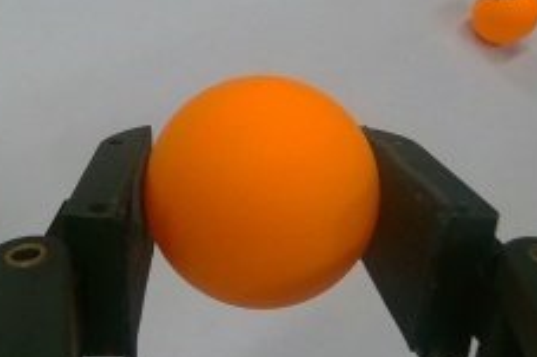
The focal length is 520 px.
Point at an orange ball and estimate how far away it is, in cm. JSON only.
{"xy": [261, 173], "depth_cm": 8.1}
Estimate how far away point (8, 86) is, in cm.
27.4
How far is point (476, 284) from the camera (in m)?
0.076
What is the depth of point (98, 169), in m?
0.090
